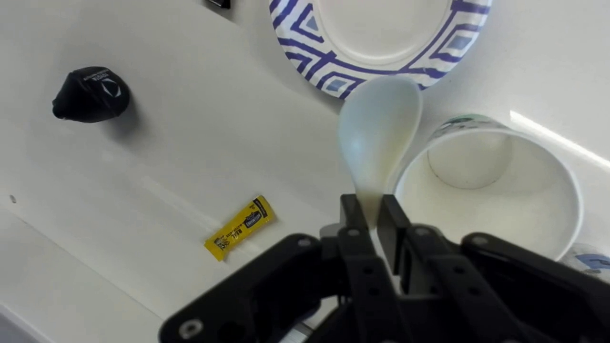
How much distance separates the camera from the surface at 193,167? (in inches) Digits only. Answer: 15.1
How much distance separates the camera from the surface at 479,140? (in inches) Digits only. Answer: 10.6
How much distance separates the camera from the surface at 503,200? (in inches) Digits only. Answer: 10.4
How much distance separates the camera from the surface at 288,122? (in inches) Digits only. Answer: 12.8
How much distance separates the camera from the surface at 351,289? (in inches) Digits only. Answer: 3.6
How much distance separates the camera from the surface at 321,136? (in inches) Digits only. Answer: 12.5
